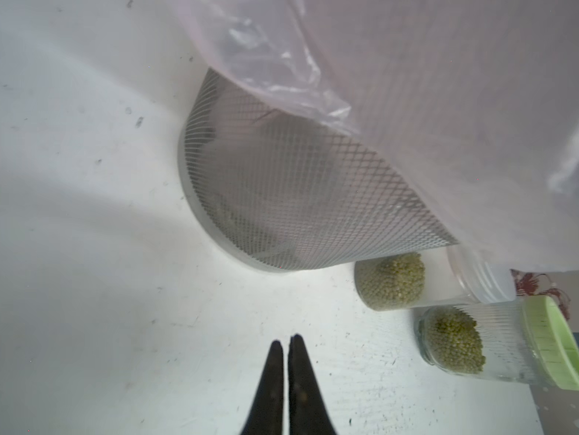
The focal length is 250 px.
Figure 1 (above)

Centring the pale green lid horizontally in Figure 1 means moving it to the left.
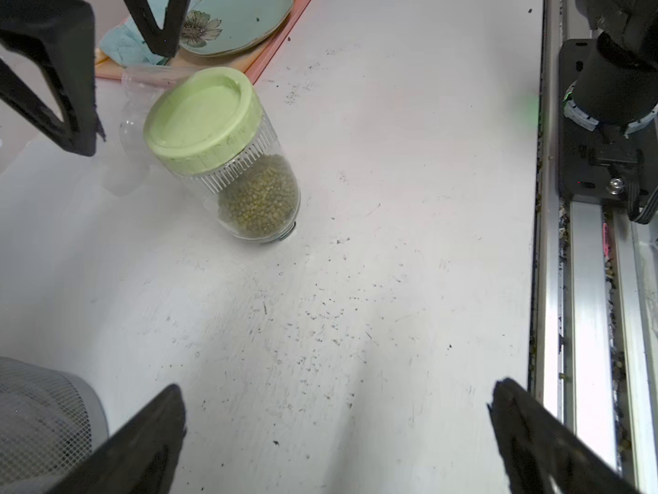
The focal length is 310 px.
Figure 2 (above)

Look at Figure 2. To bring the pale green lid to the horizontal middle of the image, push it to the right.
